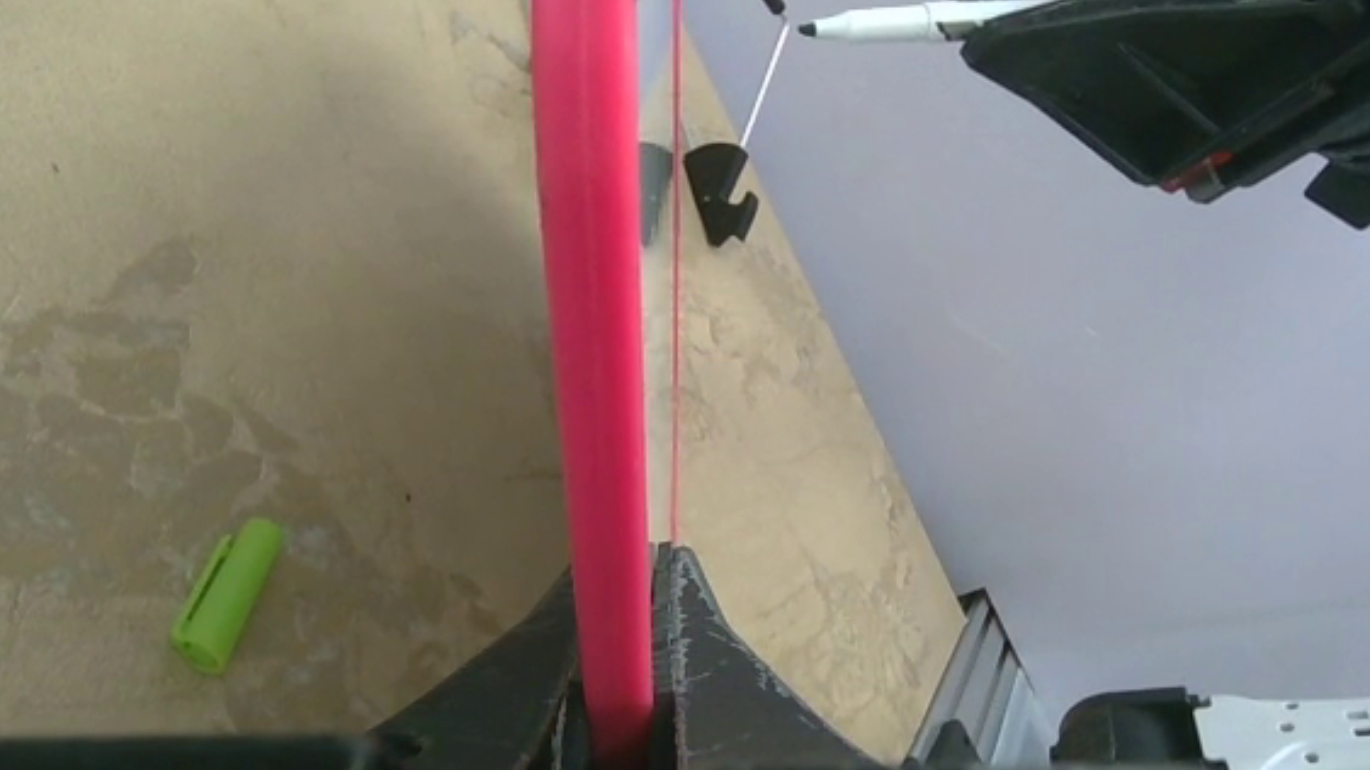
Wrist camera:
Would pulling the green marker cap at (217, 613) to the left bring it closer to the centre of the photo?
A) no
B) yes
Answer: A
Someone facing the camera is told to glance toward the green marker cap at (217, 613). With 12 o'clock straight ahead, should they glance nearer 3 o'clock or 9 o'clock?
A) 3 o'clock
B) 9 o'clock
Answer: A
